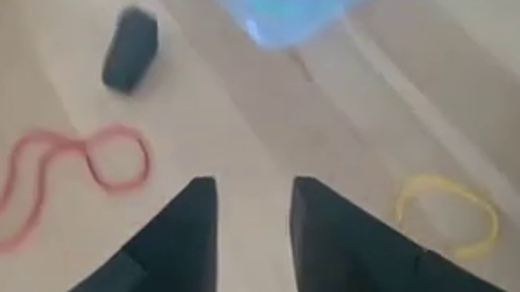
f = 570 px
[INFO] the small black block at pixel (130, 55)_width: 0.03 metres
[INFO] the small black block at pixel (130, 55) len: 0.05 metres
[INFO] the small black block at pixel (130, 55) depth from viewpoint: 0.37 metres
